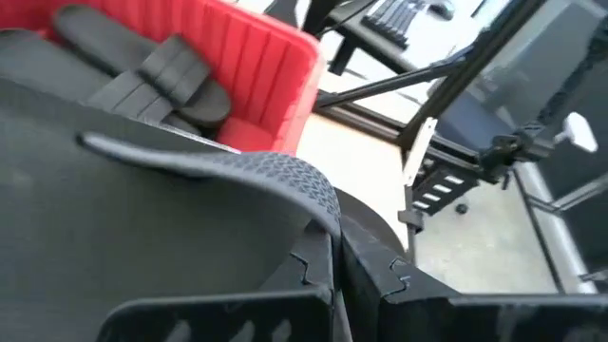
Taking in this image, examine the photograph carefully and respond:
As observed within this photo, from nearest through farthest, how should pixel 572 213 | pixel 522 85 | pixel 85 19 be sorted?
pixel 85 19, pixel 522 85, pixel 572 213

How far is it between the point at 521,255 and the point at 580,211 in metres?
0.568

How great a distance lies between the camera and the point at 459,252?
1.809 m

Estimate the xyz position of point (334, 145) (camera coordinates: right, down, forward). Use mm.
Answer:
(61, -61, 663)

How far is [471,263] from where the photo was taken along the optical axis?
1.786m

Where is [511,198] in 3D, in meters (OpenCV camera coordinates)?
(1.558, 0.180, 2.317)

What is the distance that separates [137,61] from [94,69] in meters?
0.058

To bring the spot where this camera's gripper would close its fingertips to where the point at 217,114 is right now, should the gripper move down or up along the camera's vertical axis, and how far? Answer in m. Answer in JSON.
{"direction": "up", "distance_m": 0.112}

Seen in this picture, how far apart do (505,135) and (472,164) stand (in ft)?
0.332

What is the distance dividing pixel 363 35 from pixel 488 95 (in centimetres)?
127.7

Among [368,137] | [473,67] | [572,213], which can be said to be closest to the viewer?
[473,67]

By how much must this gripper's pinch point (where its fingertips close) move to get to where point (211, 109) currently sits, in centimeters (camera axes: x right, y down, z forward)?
(-15.8, -12.0, 36.8)

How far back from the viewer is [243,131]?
57.1 centimetres

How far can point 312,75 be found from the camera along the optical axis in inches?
16.36

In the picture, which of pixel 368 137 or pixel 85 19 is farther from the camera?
pixel 368 137

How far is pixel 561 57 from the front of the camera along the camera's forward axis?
154.0 cm

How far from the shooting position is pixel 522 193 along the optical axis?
94.46 inches

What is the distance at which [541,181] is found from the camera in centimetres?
243.4

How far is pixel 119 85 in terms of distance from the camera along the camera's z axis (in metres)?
0.387

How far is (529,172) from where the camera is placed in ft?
8.272

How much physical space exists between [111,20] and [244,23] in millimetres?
205

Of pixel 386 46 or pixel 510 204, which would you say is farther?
pixel 510 204

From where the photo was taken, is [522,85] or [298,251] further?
[522,85]

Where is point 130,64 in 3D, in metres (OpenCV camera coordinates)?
(-0.253, -0.159, 0.438)

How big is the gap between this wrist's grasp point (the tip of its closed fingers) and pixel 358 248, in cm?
3.0

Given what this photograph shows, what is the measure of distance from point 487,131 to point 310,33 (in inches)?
46.31

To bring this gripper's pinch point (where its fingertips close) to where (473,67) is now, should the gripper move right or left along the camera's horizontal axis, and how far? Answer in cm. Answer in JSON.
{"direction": "right", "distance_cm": 30.4}
